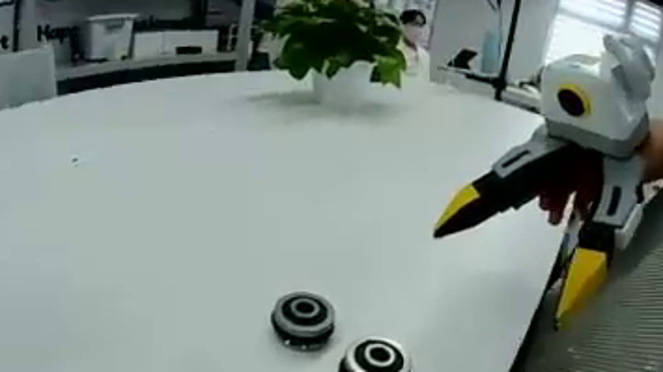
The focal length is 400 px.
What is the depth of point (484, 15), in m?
4.840
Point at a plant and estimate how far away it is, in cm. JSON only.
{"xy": [329, 32], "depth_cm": 81.3}
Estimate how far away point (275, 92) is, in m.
1.010
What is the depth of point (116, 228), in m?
0.325
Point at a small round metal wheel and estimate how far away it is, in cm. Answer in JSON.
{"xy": [374, 365], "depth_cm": 23.0}
